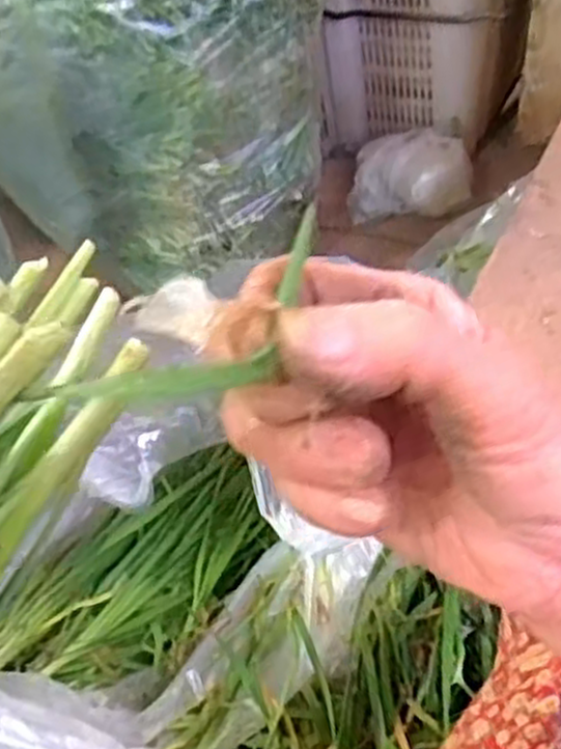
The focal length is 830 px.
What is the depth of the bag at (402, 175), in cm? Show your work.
Endpoints: (354, 176), (472, 175)
Physical size ≈ 17.6 cm
Apparent size = √((472 - 354)² + (176 - 175)²) = 118 px
Depth = focal length · physical size / apparent size = 830 · 17.6 / 118 = 123.8 cm
